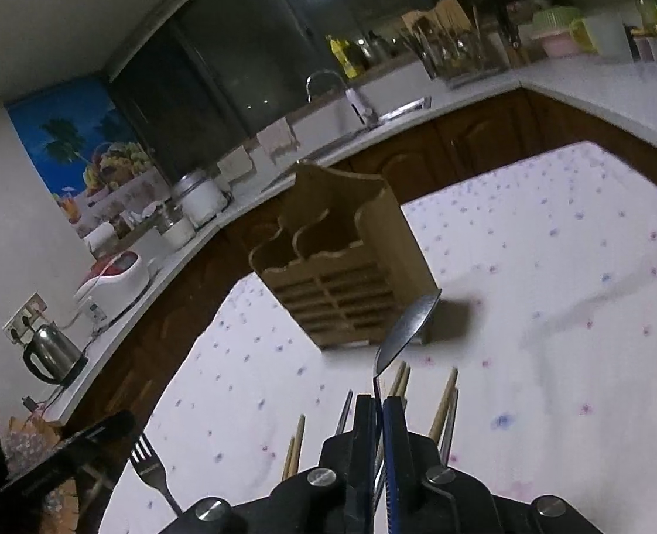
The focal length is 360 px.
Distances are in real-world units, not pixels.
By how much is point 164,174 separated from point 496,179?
2411mm

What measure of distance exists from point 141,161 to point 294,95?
1.15 meters

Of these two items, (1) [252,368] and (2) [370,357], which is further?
(1) [252,368]

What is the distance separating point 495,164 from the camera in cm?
119.4

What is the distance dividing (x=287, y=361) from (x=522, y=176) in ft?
1.44

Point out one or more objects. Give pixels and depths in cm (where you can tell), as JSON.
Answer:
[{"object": "wooden utensil holder", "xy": [343, 267], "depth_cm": 30.8}, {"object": "metal spoon", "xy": [406, 333]}, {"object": "fork", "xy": [151, 466]}]

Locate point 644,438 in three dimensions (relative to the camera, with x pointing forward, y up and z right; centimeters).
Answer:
(13.0, -9.5, 18.2)

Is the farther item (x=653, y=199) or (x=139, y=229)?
(x=139, y=229)

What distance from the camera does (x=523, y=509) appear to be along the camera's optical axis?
56mm

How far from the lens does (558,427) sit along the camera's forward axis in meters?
0.18

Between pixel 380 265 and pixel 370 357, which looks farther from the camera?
pixel 370 357

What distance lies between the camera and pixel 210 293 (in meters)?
1.51

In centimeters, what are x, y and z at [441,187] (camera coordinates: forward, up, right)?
(130.6, 31.2, 42.2)

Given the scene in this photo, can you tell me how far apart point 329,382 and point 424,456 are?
28.1 cm

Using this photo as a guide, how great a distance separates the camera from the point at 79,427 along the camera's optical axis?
2.670ft

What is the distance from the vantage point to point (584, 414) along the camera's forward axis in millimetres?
171

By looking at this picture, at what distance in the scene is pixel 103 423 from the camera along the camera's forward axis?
0.21 m

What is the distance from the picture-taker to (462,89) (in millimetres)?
1323
